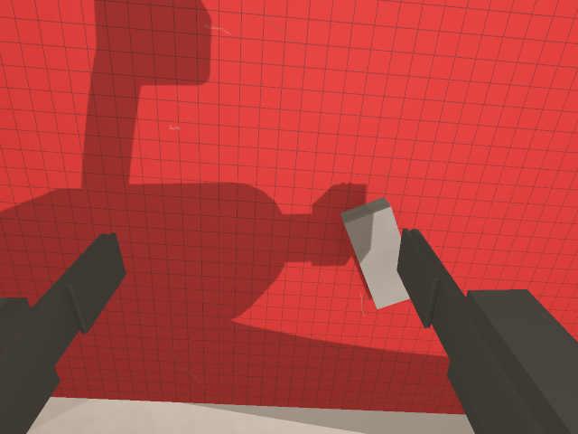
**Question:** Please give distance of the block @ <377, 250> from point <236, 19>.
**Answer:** 13.8 centimeters.

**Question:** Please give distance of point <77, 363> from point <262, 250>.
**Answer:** 16.0 centimeters.

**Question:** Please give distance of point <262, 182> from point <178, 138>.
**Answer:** 5.0 centimeters.

